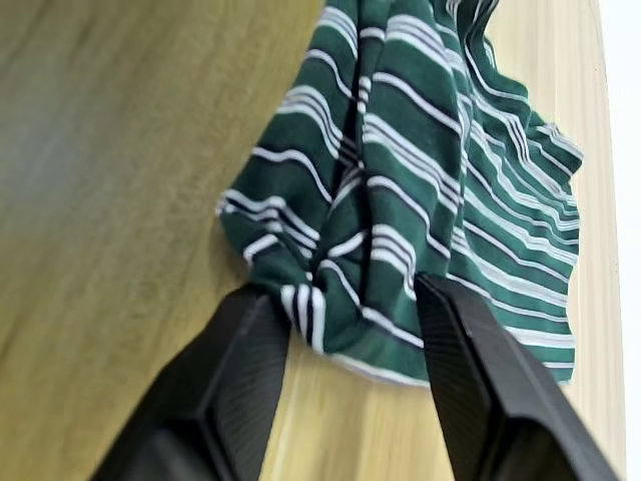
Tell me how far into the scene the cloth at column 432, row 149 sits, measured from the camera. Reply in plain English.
That's 12.3 cm.

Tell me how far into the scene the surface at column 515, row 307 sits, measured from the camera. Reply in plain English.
That's 20.3 cm.

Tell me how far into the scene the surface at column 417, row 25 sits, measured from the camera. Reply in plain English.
That's 12.4 cm.

